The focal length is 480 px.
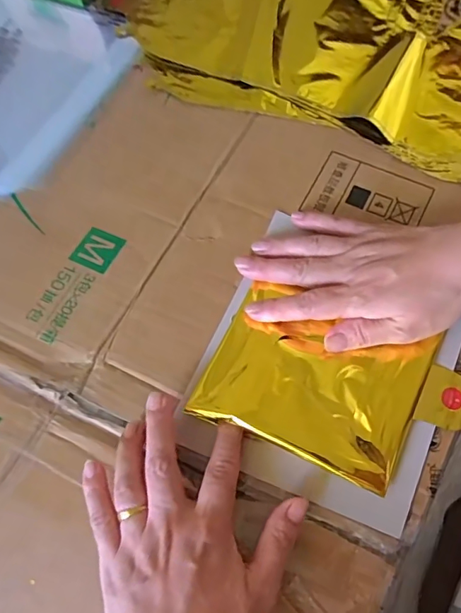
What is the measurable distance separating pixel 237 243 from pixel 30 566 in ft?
0.841

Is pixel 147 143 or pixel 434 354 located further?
pixel 147 143

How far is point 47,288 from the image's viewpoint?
38.8 cm

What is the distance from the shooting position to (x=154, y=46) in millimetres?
494

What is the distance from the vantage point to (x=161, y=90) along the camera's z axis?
46.5 centimetres

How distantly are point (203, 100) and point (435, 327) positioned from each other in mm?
289

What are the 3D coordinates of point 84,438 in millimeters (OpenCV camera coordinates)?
(-96, 90, 327)

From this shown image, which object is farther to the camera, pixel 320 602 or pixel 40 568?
pixel 40 568

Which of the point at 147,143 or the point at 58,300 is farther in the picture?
the point at 147,143

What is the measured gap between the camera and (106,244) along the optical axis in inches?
15.59

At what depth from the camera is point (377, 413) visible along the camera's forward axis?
0.303 meters

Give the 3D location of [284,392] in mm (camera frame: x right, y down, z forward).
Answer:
(37, 58, 314)

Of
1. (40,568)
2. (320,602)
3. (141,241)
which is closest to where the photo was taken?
(320,602)

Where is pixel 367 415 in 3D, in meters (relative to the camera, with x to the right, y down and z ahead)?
(0.091, 0.073, 0.303)

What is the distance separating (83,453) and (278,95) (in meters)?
0.335

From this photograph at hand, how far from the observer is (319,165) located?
405mm

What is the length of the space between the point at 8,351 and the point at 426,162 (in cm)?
35.4

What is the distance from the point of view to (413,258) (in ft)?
1.009

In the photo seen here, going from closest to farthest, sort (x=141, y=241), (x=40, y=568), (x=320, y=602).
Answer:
(x=320, y=602) → (x=40, y=568) → (x=141, y=241)

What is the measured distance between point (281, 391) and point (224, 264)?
11.1cm

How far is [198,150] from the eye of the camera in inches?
16.78

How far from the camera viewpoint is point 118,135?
1.452 ft

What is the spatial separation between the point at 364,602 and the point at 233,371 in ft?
0.545
